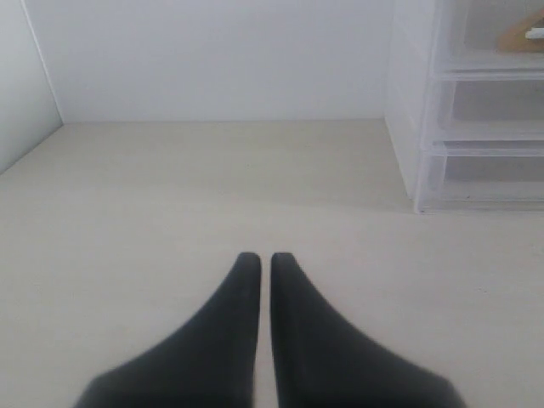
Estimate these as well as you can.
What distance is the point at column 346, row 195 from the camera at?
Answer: Approx. 479 millimetres.
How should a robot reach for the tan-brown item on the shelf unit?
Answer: Move in slowly through the open front, keeping the gripper clear of the shelf edges.
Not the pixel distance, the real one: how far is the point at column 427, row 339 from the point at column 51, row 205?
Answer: Approx. 424 millimetres.
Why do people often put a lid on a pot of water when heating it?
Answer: The lid traps heat and steam, so the water boils sooner.
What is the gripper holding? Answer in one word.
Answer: Nothing
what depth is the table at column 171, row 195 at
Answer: Approx. 497 millimetres.
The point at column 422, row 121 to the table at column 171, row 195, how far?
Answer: Approx. 290 millimetres.
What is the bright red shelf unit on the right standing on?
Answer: It's whitish, not red; a beige surface.
